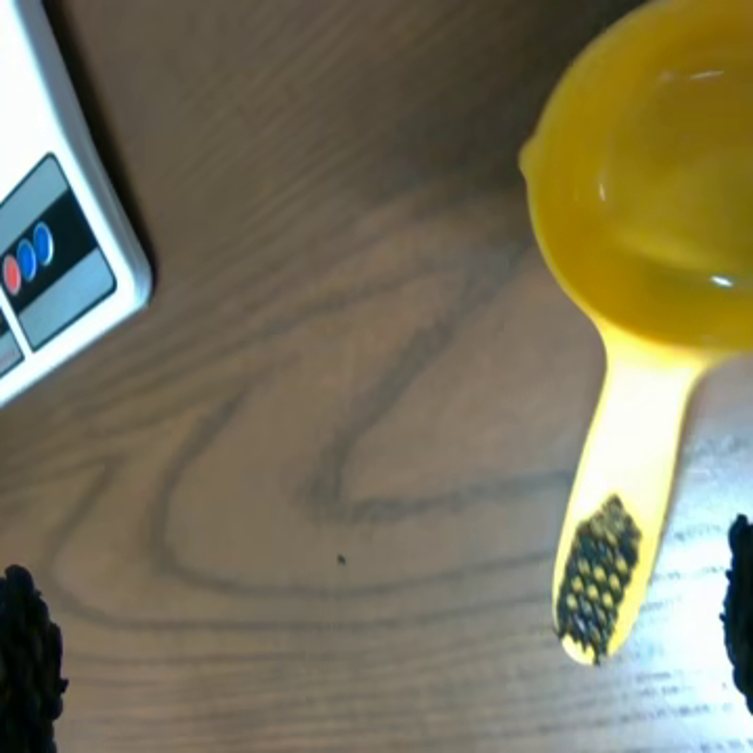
required lateral move for the yellow scoop at x=724, y=189	right
Wrist image vertical direction from the tool axis for the yellow scoop at x=724, y=189	up
the yellow scoop at x=724, y=189 along-axis offset from the gripper tips	7.5 cm
